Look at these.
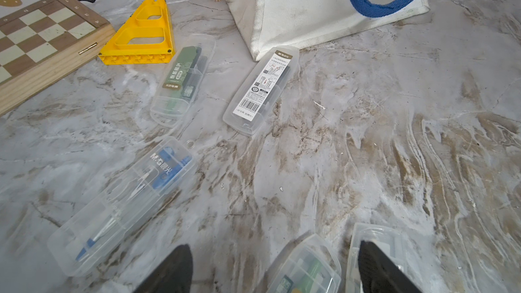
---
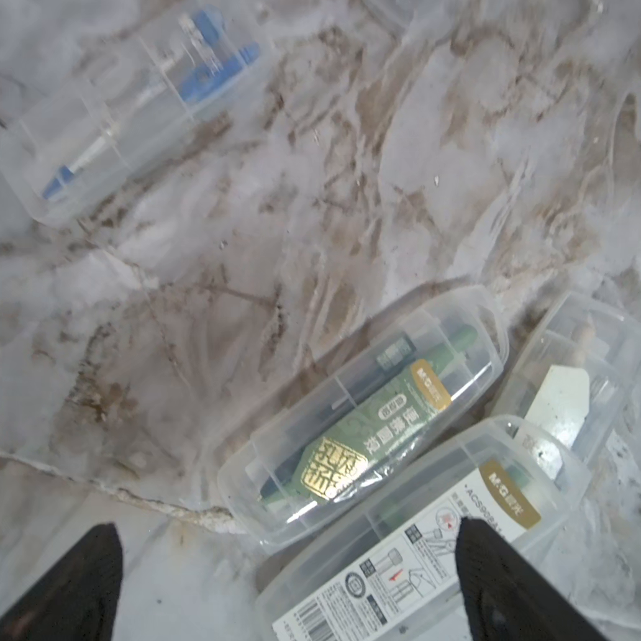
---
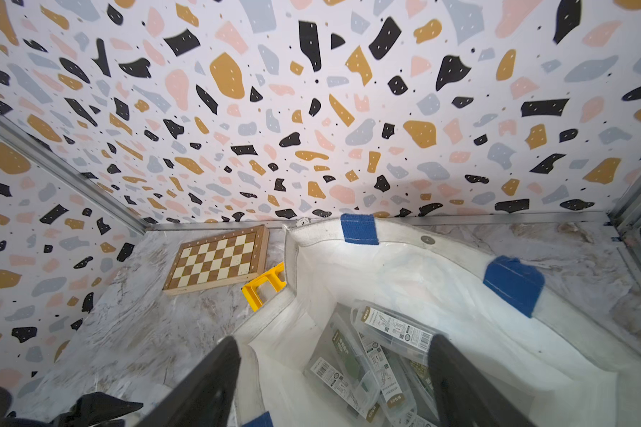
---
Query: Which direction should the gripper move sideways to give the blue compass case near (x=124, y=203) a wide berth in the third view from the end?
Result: right
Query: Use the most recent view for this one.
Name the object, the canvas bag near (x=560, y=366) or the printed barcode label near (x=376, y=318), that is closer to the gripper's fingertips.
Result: canvas bag
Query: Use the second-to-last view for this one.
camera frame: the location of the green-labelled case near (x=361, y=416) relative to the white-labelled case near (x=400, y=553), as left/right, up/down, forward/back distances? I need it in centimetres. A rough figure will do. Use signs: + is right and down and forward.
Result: (-1, -4, +1)
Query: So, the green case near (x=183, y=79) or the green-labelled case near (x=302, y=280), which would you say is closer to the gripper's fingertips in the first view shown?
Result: green-labelled case
